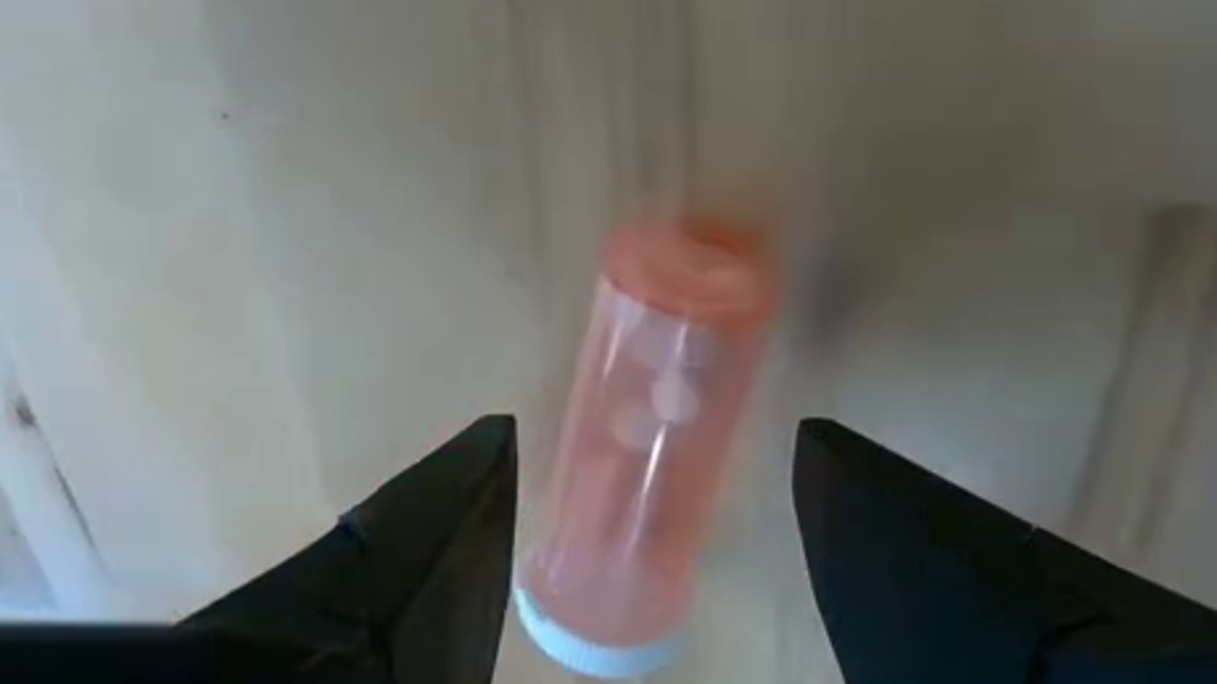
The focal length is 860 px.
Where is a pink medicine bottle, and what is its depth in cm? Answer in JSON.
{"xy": [685, 294], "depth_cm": 10.3}
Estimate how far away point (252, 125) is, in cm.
11.8
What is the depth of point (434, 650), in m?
0.065
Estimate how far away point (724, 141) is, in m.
0.100
